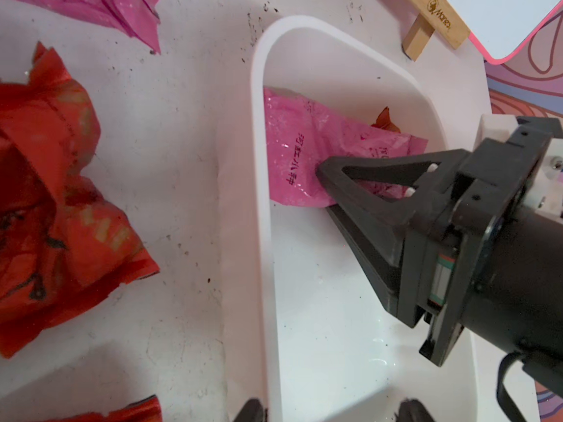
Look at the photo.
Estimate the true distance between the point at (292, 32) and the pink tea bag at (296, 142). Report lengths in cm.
around 5.0 centimetres
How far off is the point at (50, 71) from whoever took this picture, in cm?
around 12.5 centimetres
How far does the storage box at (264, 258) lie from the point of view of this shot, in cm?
around 13.4 centimetres
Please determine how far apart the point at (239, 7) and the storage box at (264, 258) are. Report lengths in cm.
around 17.2 centimetres
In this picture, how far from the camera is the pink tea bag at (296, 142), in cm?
around 18.7 centimetres
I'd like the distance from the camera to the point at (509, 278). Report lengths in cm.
around 12.2 centimetres
